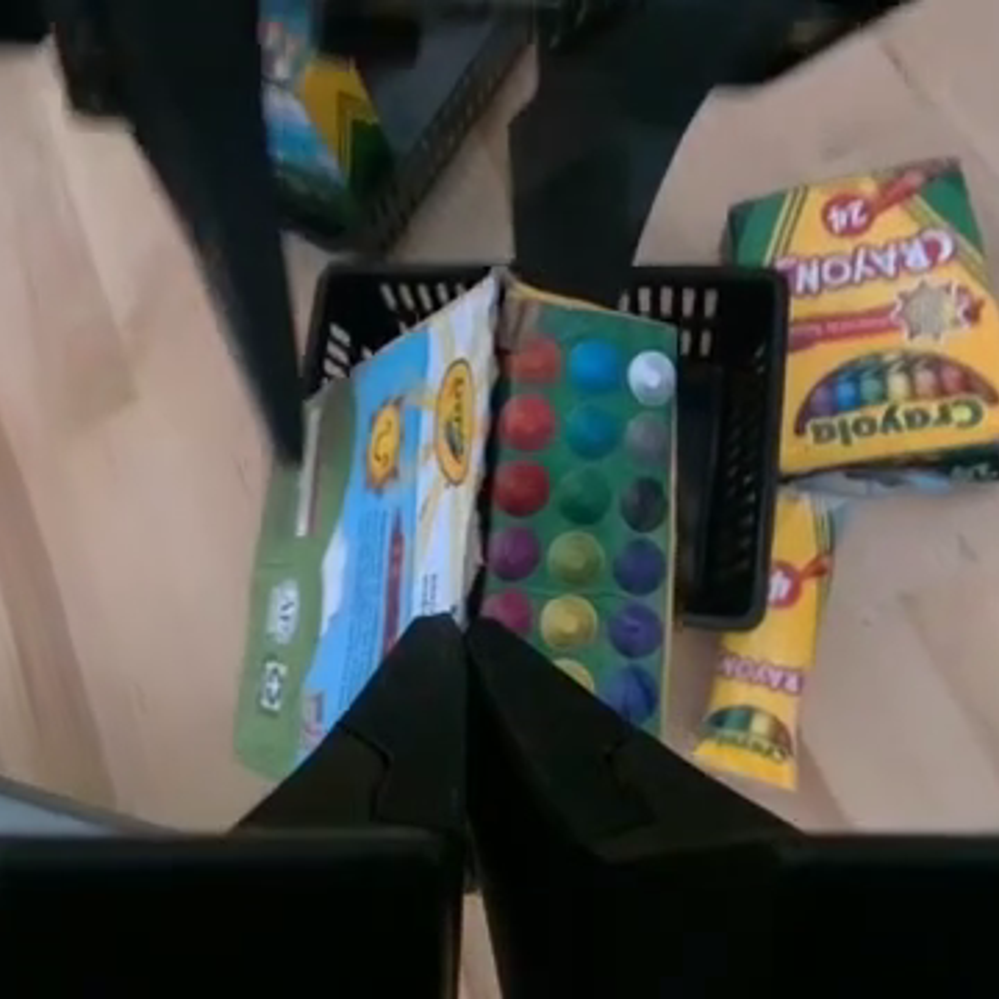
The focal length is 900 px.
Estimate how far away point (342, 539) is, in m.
0.150
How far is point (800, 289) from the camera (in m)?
0.298
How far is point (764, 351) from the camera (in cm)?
28.2
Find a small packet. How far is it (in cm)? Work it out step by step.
Location: (745, 747)
Endpoints: (743, 775), (792, 490)
Apparent span = sqrt((792 - 743)^2 + (775 - 490)^2) = 289 px
True span: about 9.2 cm
Distance from the camera = focal length * true span / apparent span = 900 * 9.2 / 289 = 28.7 cm
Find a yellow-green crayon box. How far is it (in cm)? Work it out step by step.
Location: (906, 400)
Endpoints: (838, 183), (917, 483)
Apparent span = sqrt((917 - 838)^2 + (483 - 183)^2) = 310 px
True span: about 10.4 cm
Distance from the camera = focal length * true span / apparent span = 900 * 10.4 / 310 = 30.2 cm
